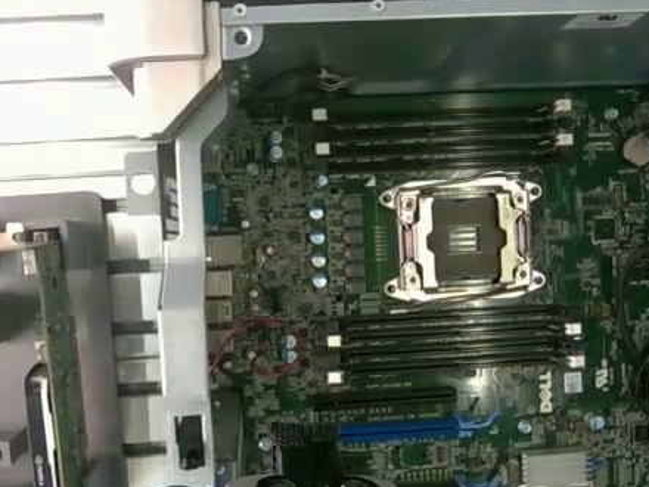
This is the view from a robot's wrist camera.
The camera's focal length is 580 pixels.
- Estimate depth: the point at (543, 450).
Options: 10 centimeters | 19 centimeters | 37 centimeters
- 37 centimeters
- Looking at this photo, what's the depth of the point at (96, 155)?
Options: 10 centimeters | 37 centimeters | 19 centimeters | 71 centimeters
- 37 centimeters
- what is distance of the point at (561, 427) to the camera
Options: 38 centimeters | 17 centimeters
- 38 centimeters
